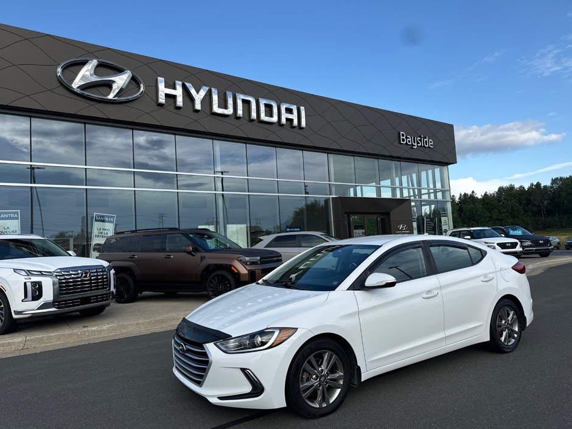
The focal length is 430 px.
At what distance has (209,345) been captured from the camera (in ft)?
11.7

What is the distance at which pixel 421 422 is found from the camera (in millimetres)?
3445

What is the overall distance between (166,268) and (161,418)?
284 inches

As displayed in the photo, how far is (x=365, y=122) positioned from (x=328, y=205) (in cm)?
539

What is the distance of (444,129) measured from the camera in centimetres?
2852

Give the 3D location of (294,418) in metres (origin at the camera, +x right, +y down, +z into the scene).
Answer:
(0.07, 1.73, 3.65)

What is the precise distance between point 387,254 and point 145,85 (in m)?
14.4

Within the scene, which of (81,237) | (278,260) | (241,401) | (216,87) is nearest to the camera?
(241,401)

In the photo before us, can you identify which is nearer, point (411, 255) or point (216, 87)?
point (411, 255)

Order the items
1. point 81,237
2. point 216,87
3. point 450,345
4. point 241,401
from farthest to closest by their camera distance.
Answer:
point 216,87, point 81,237, point 450,345, point 241,401

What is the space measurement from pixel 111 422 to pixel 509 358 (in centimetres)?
429

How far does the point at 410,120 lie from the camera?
26312 millimetres

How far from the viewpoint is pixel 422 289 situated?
4430mm

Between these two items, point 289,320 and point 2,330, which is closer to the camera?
point 289,320

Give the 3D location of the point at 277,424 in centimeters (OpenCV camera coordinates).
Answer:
(-7, 174, 356)

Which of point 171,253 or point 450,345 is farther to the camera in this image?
point 171,253

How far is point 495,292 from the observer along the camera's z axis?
5.06 metres

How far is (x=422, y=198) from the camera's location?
1056 inches

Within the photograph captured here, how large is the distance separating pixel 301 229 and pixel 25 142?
39.5ft

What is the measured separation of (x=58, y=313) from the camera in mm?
7473

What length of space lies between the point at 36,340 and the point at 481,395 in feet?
21.6

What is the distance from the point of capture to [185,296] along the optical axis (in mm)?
12641

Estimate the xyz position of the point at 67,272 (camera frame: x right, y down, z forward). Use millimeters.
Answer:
(-3870, 1026, 7625)
